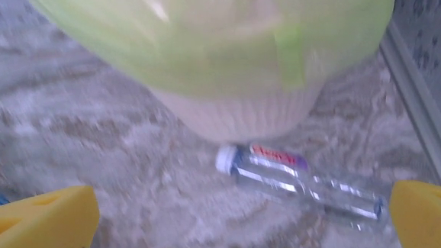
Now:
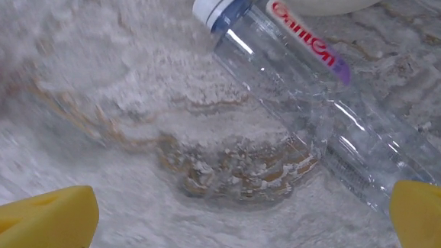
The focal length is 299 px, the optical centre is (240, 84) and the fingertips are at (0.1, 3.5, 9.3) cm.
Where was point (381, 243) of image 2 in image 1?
out of view
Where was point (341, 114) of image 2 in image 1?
[322, 185]
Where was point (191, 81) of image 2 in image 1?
[232, 206]
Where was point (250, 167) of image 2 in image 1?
[288, 241]
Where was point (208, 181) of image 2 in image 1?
out of view
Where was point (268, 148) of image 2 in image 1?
[293, 224]
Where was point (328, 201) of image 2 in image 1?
[345, 241]
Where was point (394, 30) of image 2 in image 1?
[328, 121]
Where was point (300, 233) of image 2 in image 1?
out of view
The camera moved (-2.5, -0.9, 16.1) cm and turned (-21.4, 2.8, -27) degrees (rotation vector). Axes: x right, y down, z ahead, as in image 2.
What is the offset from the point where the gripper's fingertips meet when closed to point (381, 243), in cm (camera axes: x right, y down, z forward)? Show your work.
Same point in image 1: out of view, so can't triangulate
Depth ≈ 20.8 cm
Right of the camera ≈ 10.0 cm
Down from the camera ≈ 11.2 cm
Offset = (right, down, depth) − fingertips = (10.0, 11.2, 20.8) − (0.1, 3.5, 9.3) = (9.9, 7.7, 11.5) cm
If I closed now, would that point be between the fingertips? no
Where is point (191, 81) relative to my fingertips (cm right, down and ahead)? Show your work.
Same point in image 1: (232, 206)
Lens distortion: small
With the camera's turn undone = (232, 206) rotated by (21.4, -2.8, 27) degrees = (193, 73)
Parallax in y = 73 − 81 = -8 px, too small to triangulate
Depth ≈ 20.9 cm
Right of the camera = (x − centre x) × depth ÷ focal length = (191 − 240) × 20.9 ÷ 299 = -3.4 cm
Down from the camera = (y − centre y) × depth ÷ focal length = (81 − 84) × 20.9 ÷ 299 = -0.2 cm
Offset = (right, down, depth) − fingertips = (-3.4, -0.2, 20.9) − (0.1, 3.5, 9.3) = (-3.5, -3.7, 11.6) cm
If I closed now, would that point be between the fingertips? no
